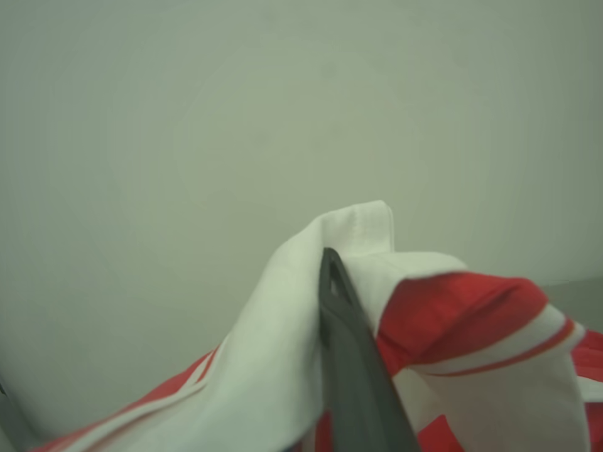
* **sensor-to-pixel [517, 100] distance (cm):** 47
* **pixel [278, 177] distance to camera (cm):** 56
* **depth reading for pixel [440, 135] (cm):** 50
